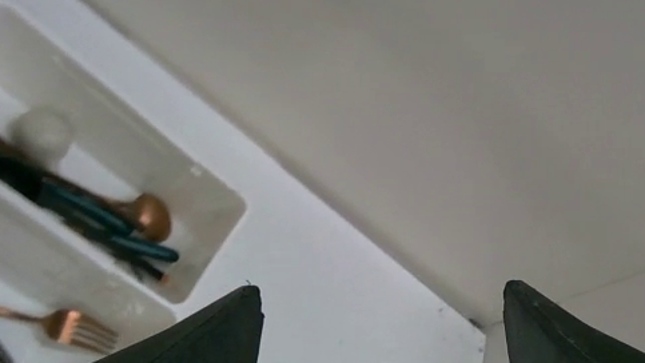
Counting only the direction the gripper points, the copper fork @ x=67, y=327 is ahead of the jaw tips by 131 millimeters.
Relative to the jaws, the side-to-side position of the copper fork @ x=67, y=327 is 266 millimeters left.
